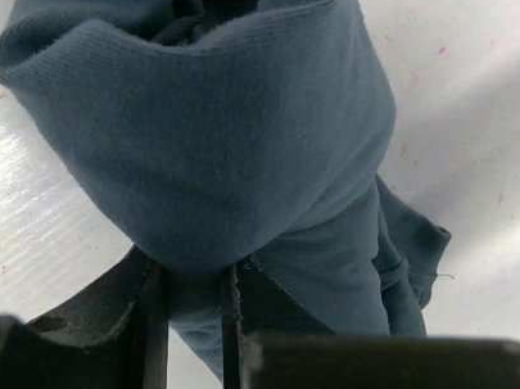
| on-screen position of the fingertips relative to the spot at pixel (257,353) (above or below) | above |
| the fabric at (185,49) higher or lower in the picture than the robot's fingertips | higher |
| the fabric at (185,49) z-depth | 95 mm |
